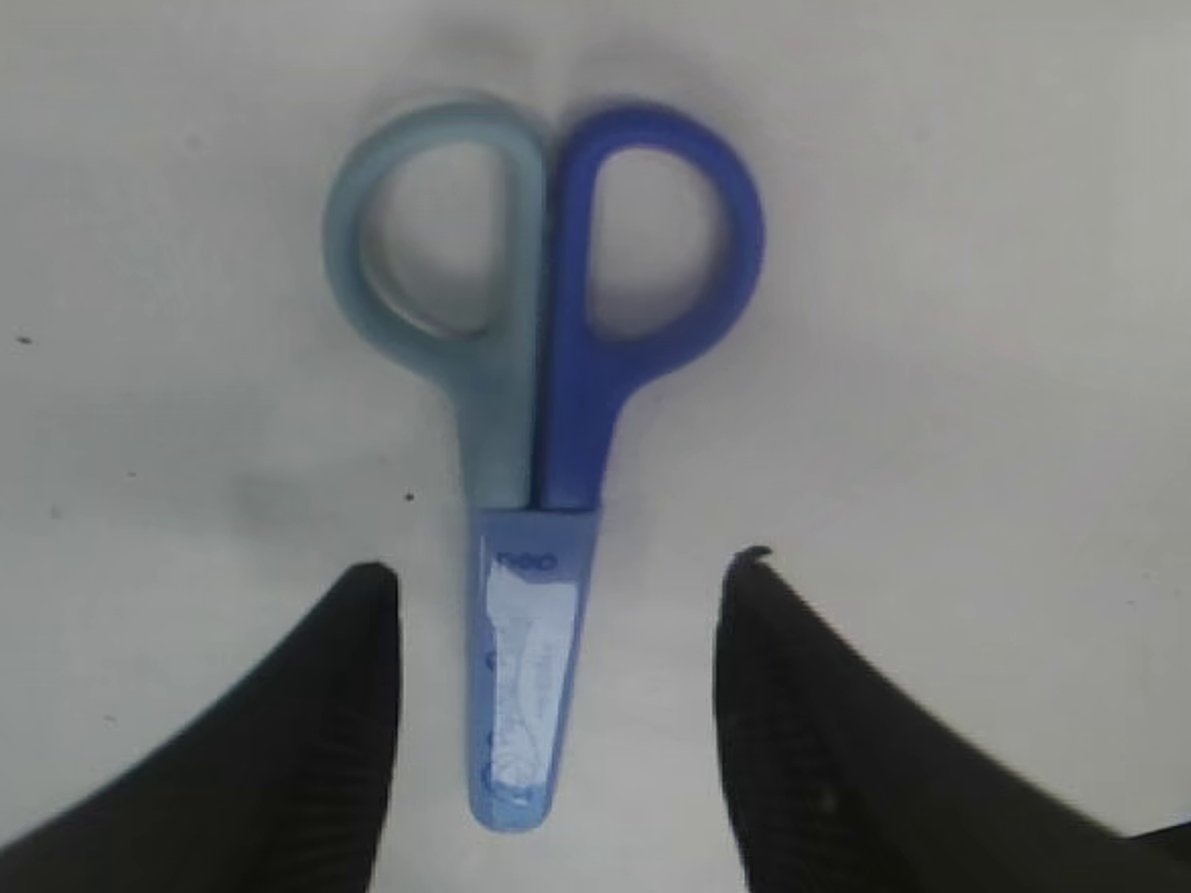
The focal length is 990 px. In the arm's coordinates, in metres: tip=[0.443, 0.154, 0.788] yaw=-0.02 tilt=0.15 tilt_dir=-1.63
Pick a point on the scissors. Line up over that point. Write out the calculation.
Scissors: pixel (538, 384)
Going straight down, the gripper lands at: (561, 539)
Error right in the picture: about -0.002 m
Error up in the picture: about 0.022 m
Picture right, in the arm's axes = (cos(yaw), sin(yaw)) = (cos(-0.02), sin(-0.02)) = (1.000, -0.020)
Picture up, in the arm's axes = (-sin(yaw), cos(yaw)) = (0.020, 1.000)
Move = error right * picture right + error up * picture up = -0.002 * (1.000, -0.020) + 0.022 * (0.020, 1.000) = (-0.002, 0.022) m
Target = tip + move = (0.443, 0.154) + (-0.002, 0.022) = (0.441, 0.176) m
Length of the move = sqrt((-0.002)^2 + 0.022^2) = 0.022 m
Lined up to begin with (within 0.02 m)? 0.022 >= 0.02, so no
